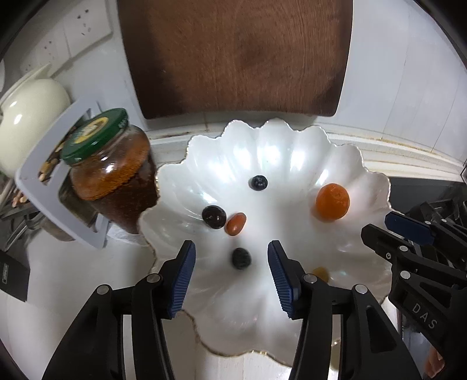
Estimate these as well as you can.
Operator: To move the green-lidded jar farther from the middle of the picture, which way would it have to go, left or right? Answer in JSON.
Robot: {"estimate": "left"}
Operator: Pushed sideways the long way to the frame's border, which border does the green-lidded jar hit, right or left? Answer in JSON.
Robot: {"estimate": "right"}
